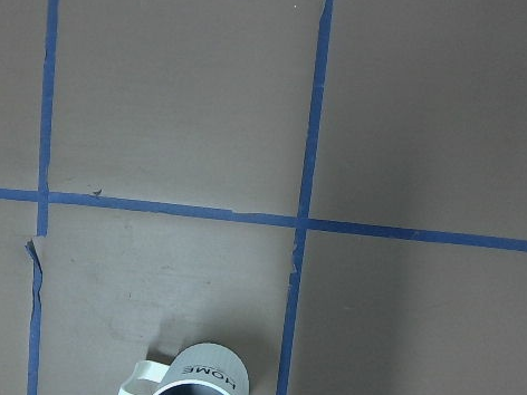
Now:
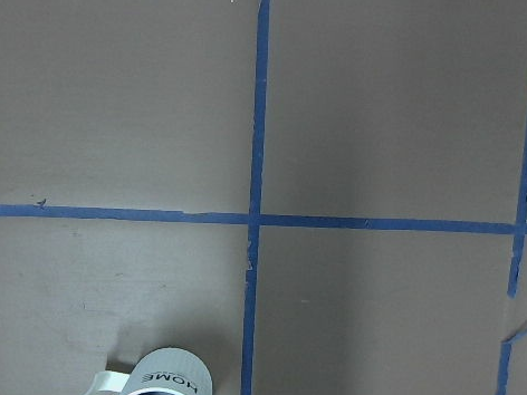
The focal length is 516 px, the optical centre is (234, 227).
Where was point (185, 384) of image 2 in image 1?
[224, 379]
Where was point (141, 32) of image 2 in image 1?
[204, 33]
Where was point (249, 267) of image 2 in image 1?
[293, 270]
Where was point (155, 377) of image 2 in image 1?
[195, 370]
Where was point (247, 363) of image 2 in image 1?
[284, 365]
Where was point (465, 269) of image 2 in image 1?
[514, 288]
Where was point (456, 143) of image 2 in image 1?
[513, 159]
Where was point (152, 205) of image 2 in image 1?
[202, 202]
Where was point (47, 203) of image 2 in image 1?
[102, 194]
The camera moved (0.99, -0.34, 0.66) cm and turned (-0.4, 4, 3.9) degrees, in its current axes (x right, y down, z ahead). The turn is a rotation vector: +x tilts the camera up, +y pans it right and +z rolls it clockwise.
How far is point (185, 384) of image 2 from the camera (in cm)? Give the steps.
Same point in image 1: (224, 379)
Lens distortion: small
With the camera's turn undone = (224, 379) rotated by (0.4, -4, -3.9) degrees = (198, 377)
Parallax in x = 198 - 185 = 13 px
Pixels from centre = 198 - 234 = -36 px
Depth = (focal length * move right - pixels from centre * move ahead) / parallax = (516 * 0.99 - (-36) * 0.66) / 13 = (510.84 - (-23.76)) / 13 = 534.6 / 13 = 41.1 cm
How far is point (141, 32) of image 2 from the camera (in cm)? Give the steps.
Same point in image 1: (204, 33)
Lens distortion: small
With the camera's turn undone = (204, 33) rotated by (0.4, -4, -3.9) degrees = (154, 31)
Parallax in x = 154 - 141 = 13 px
Pixels from centre = 154 - 234 = -80 px
Depth = (focal length * move right - pixels from centre * move ahead) / parallax = (516 * 0.99 - (-80) * 0.66) / 13 = (510.84 - (-52.8)) / 13 = 563.64 / 13 = 43.4 cm
